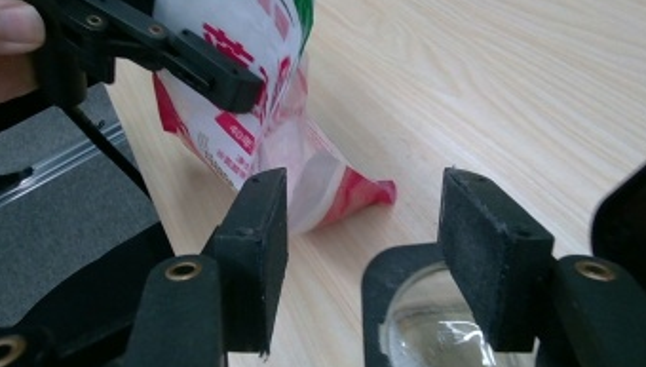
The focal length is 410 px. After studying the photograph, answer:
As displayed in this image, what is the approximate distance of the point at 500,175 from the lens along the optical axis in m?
0.271

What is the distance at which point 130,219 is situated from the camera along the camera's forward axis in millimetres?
1101

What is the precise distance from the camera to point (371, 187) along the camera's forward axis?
25.6cm

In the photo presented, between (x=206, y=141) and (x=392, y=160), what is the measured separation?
136mm

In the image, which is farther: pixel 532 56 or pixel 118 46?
pixel 532 56

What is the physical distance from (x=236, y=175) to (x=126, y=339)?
0.148 meters

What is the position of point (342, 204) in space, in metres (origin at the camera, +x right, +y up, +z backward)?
(0.012, -0.012, -0.249)

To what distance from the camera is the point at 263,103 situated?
0.181 m

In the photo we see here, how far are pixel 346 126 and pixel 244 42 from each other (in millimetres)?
159

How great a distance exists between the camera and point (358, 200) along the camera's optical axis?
258 millimetres

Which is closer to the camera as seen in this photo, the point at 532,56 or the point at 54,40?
the point at 54,40

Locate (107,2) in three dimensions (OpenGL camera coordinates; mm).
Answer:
(-86, 73, -164)

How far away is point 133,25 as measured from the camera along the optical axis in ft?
0.536

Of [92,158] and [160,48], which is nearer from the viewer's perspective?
[160,48]

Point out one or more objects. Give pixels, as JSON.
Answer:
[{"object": "container", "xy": [441, 337]}]

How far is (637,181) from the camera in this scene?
0.125 metres

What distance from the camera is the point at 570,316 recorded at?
0.061 m

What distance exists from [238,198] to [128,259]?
1.190 ft
